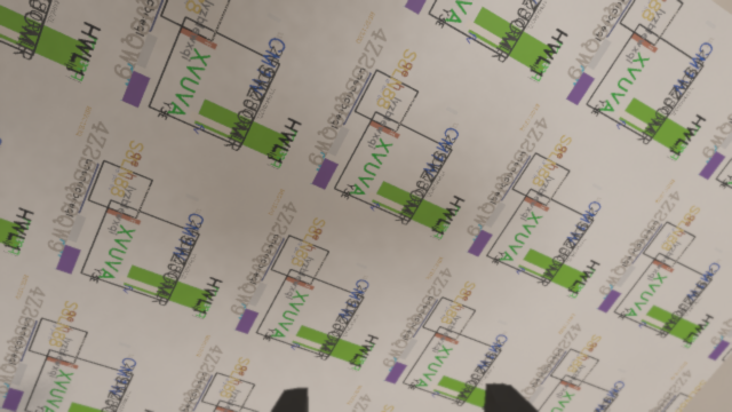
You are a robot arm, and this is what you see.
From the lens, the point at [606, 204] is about 18.1cm away.
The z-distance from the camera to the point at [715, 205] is 18.6cm.
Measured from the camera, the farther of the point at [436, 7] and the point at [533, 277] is the point at [533, 277].
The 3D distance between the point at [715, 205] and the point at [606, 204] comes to 3.7cm.
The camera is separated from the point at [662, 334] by 20.5cm.
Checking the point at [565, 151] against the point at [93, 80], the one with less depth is the point at [93, 80].
